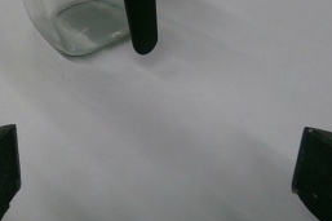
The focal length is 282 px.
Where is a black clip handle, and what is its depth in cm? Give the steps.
Pixel: (139, 2)
Edges: (125, 6), (155, 4)
Size in pixels = √((155 − 125)² + (6 − 4)²) = 30 px
Actual size ≈ 1.5 cm
Distance = focal length × actual size ÷ size in pixels = 282 × 1.5 ÷ 30 = 14.1 cm
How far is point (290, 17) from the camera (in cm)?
20.0
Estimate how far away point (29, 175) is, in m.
0.137
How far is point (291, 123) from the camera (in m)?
0.145
